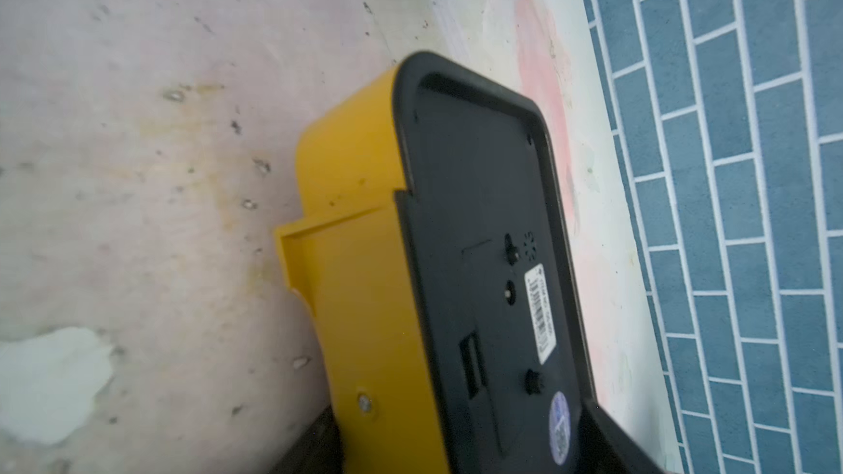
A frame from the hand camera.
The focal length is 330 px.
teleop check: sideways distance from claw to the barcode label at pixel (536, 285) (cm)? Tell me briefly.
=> Maybe 3.0 cm to the right.
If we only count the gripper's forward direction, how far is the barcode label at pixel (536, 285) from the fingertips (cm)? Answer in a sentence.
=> It's 3.6 cm.
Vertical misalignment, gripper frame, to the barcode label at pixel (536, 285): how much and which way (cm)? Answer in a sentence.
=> Nudge it 1.8 cm up.
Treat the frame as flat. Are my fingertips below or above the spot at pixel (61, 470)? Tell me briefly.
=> In the frame, the fingertips are above the spot at pixel (61, 470).
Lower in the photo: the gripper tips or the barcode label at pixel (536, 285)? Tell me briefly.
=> In the photo, the gripper tips appear lower than the barcode label at pixel (536, 285).
